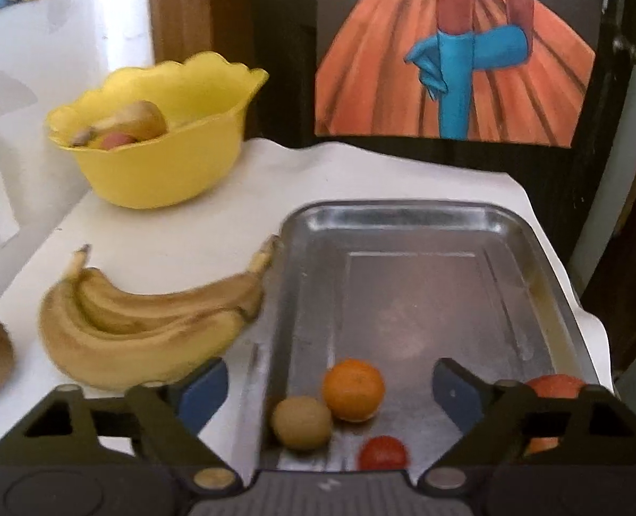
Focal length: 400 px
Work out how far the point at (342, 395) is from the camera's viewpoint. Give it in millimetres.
The camera is 187 mm from the point at (342, 395).
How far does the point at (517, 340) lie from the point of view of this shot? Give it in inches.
The depth is 9.1 in.
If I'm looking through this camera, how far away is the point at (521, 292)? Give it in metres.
Close to 0.263 m.
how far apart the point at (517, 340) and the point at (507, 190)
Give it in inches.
It's about 9.0 in.
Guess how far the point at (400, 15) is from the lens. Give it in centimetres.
Depth: 57.9 cm.
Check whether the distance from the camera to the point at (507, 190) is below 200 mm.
Nope
